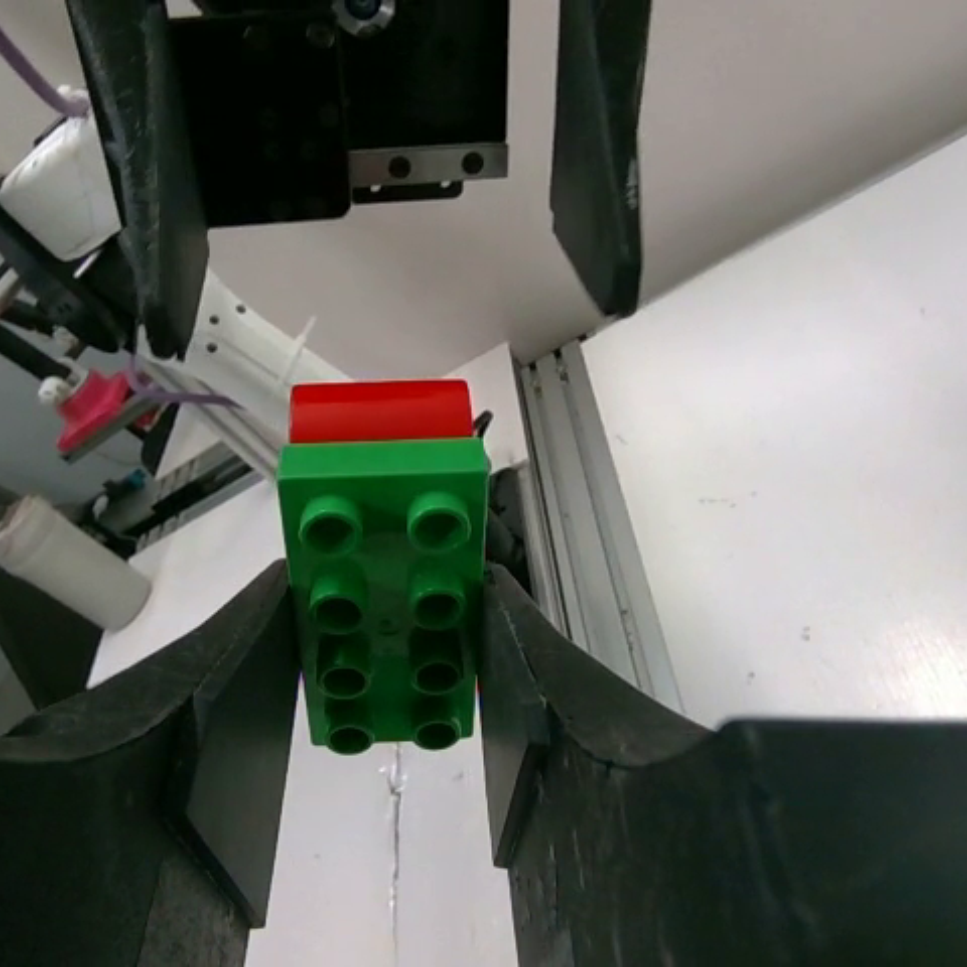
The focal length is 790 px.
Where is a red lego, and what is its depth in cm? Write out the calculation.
Location: (377, 409)
Endpoints: (290, 413), (471, 407)
Size in the image = sqrt((471 - 290)^2 + (413 - 407)^2) = 181 px
Real size: about 3.1 cm
Depth = focal length * real size / size in the image = 790 * 3.1 / 181 = 13.5 cm
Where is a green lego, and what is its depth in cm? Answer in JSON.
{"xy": [383, 597], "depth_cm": 13.0}
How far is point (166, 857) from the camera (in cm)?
7.0
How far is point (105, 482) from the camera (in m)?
2.95
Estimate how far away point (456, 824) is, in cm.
52.5
